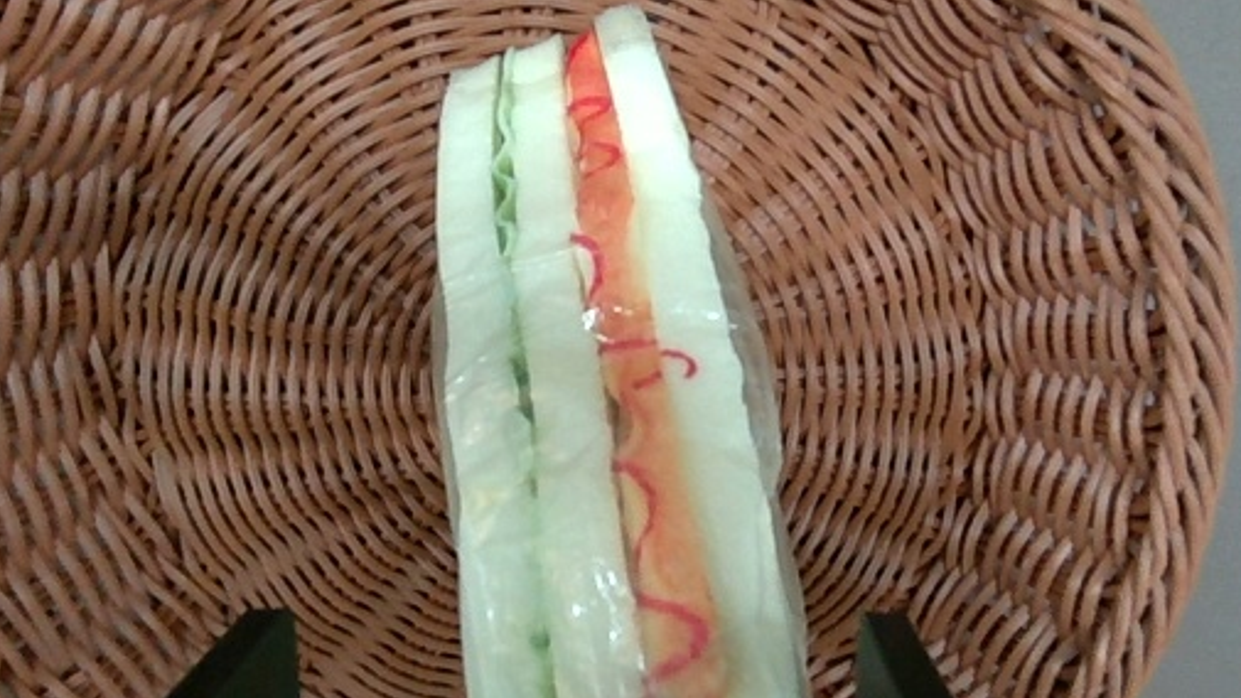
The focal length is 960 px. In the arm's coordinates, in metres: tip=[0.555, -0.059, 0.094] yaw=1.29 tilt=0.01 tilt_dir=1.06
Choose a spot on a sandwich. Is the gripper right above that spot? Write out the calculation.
Sandwich: pixel (600, 433)
Spot straight below the gripper: (584, 627)
Gap right in the picture ≈ 0.005 m
Gap up in the picture ≈ 0.038 m
Picture right, in the arm's axes = (cos(yaw), sin(yaw)) = (cos(1.29), sin(1.29)) = (0.277, 0.961)
Picture up, in the arm's axes = (-sin(yaw), cos(yaw)) = (-0.961, 0.277)
Move = gap right * picture right + gap up * picture up = 0.005 * (0.277, 0.961) + 0.038 * (-0.961, 0.277) = (-0.035, 0.015) m
Goal = tip + move = (0.555, -0.059) + (-0.035, 0.015) = (0.520, -0.044) m
Length of the move = sqrt((-0.035)^2 + 0.015^2) = 0.038 m
Lined up (within 0.02 m)? 0.038 >= 0.02, so no
